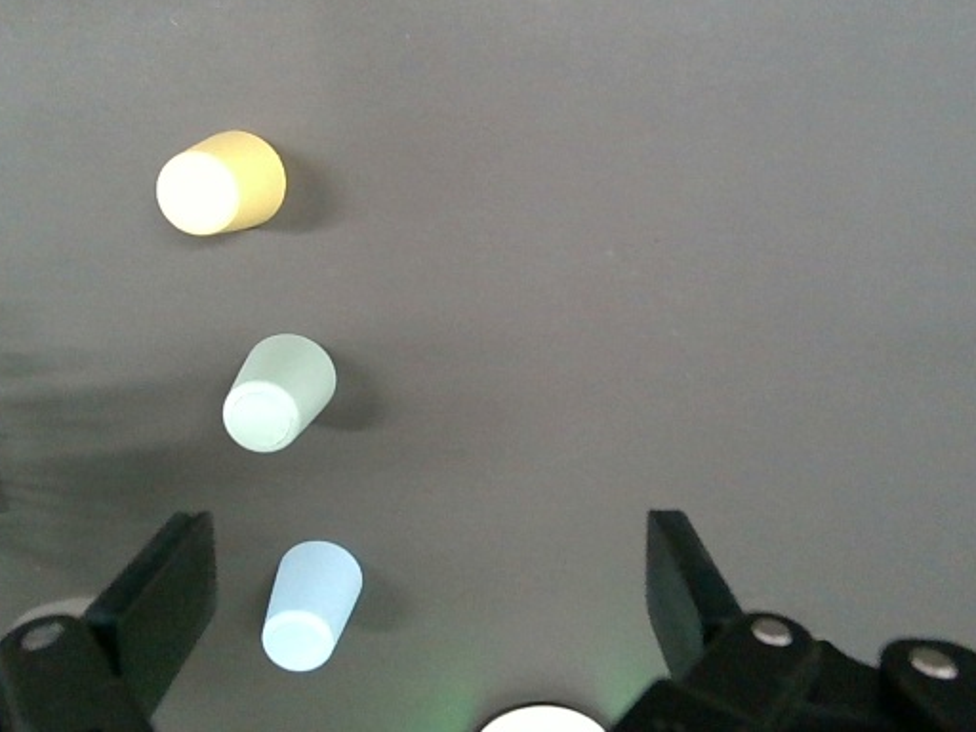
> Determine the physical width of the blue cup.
68 millimeters or so.
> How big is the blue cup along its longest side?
Somewhere around 107 millimeters.
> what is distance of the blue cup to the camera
587 millimeters from the camera.
